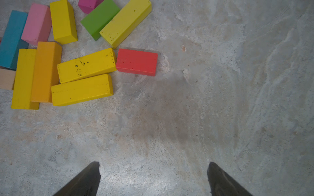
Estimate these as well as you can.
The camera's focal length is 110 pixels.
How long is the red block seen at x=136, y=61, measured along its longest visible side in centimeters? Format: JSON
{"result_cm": 6.1}
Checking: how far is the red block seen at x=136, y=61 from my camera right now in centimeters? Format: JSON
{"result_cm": 16.7}
